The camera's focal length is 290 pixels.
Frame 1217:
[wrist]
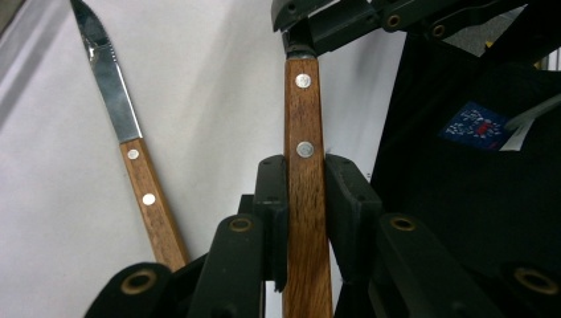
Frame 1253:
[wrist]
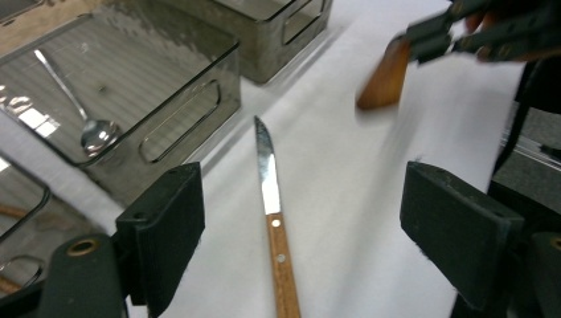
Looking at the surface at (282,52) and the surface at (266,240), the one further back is the surface at (282,52).
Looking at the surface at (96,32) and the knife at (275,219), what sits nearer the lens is the knife at (275,219).
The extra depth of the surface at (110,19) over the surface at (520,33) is 18.2 cm.
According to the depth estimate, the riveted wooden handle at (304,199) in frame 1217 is 8.3 cm from the camera.
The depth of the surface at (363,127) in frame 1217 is 19.4 cm.
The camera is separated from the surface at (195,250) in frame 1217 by 16.5 cm.
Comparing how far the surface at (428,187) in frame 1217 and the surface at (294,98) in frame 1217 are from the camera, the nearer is the surface at (294,98) in frame 1217.
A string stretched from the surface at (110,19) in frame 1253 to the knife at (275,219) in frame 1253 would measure 33.2 cm.
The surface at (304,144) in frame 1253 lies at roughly 27.9 cm from the camera.
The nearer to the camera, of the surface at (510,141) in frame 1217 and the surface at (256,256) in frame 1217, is the surface at (256,256) in frame 1217.
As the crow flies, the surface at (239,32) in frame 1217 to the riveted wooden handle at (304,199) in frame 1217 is 15.3 cm.
